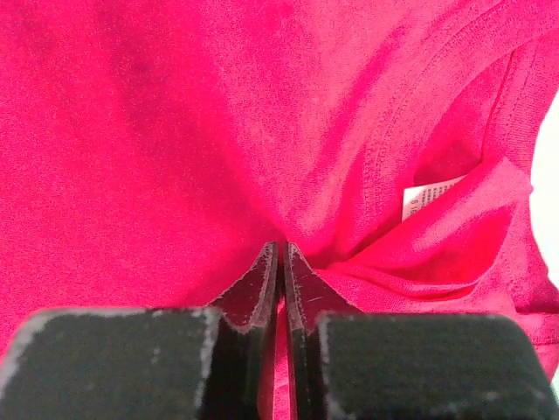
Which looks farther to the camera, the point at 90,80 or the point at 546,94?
the point at 546,94

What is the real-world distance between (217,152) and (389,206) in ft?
0.255

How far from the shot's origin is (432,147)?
0.491ft

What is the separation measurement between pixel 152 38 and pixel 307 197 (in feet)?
0.280

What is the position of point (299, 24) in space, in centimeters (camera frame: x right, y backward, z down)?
(0.7, -13.1, -7.0)

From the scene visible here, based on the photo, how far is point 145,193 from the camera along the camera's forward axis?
0.460 feet

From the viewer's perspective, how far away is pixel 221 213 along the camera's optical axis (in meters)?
0.146

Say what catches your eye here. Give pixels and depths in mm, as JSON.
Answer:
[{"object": "red t-shirt", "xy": [174, 131], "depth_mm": 135}]

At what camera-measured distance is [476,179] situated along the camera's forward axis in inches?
5.83

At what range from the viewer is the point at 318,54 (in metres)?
0.135

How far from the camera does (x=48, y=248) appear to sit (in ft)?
0.463

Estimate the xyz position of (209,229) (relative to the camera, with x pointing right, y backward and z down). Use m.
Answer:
(-0.031, -0.147, 0.010)

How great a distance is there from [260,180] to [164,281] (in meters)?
0.062

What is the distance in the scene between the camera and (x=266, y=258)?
12.1cm

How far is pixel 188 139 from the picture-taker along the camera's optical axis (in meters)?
0.137

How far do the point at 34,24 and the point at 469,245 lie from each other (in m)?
0.196

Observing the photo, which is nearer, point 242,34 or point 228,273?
point 242,34
